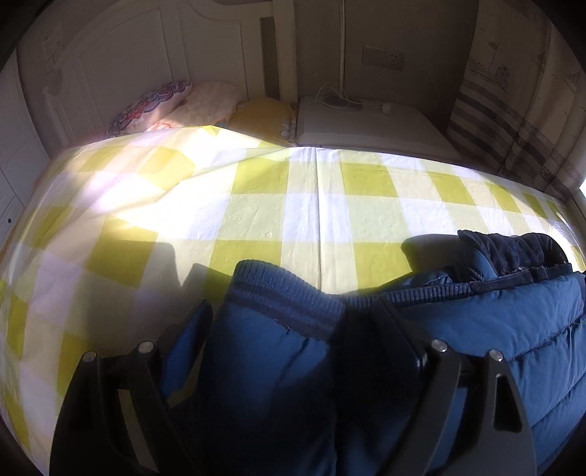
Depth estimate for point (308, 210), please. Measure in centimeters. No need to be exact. Around 20 cm.
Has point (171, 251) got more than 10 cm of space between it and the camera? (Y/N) Y.
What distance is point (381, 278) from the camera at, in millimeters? Approximately 160 mm.
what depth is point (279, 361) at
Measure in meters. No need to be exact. It's 0.09 m away.
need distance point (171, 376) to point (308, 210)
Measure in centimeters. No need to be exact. Estimated: 17 cm.
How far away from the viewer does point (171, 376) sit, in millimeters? The camera is 65 mm from point (171, 376).
